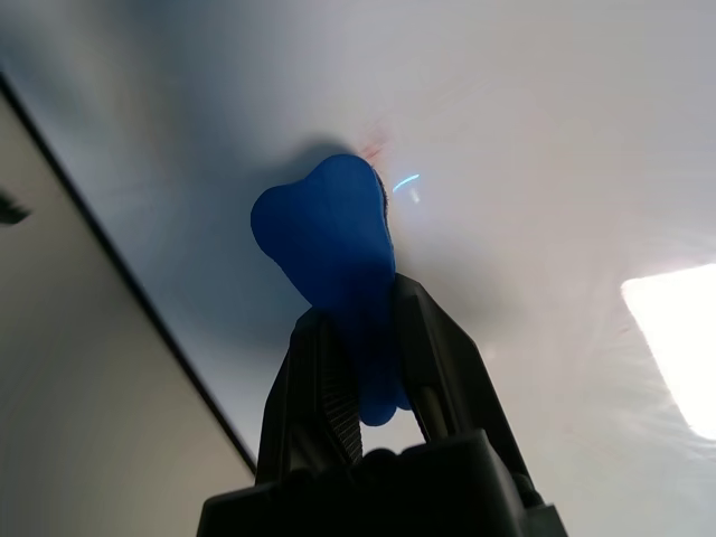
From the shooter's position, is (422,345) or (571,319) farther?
(571,319)

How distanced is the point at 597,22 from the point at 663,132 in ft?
0.114

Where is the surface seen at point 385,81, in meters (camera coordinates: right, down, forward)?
(0.009, -0.051, 0.120)

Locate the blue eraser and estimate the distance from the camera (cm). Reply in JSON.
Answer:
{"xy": [330, 251], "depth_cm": 12.4}

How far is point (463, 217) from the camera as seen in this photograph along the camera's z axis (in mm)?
135

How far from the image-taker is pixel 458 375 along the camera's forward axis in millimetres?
90

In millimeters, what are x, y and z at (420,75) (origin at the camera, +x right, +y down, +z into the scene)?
(18, -52, 118)

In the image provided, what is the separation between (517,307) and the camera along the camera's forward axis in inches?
5.73

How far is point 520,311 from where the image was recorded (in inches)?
5.75

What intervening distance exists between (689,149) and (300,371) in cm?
11.9

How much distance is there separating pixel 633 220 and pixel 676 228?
1.3 centimetres

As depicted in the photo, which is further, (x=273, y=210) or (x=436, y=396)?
(x=273, y=210)

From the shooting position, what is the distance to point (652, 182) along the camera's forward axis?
0.123 m

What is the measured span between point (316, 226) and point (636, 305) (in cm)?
10.5

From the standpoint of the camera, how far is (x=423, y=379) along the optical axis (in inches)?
3.46

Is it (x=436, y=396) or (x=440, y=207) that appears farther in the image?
(x=440, y=207)

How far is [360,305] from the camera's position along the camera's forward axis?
0.418 ft

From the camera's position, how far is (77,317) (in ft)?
0.511
